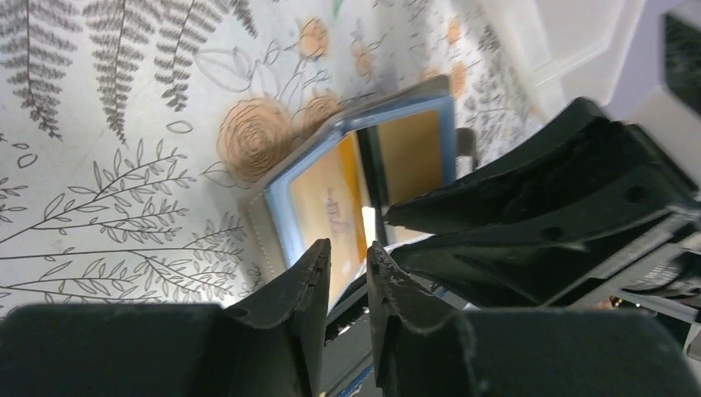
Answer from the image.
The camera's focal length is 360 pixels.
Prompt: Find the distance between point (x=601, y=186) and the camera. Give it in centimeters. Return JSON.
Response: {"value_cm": 16.4}

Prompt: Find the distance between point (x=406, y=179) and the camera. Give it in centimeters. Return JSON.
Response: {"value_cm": 21.1}

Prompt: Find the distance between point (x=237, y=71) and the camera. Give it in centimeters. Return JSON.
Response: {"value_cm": 14.6}

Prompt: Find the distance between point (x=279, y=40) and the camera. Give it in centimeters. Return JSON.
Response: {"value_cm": 15.7}

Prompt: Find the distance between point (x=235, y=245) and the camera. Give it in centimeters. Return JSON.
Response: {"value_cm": 16.7}

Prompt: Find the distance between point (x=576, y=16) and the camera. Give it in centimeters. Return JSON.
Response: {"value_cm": 30.0}

